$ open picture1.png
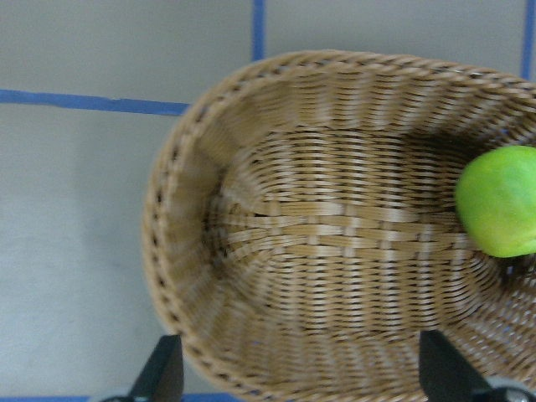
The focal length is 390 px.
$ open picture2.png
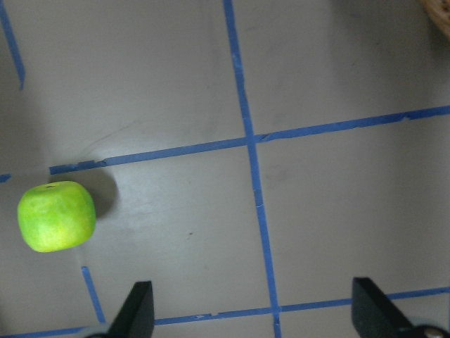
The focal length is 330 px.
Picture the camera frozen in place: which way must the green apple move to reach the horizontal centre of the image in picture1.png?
Left
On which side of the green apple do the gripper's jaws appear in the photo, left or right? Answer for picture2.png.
Right
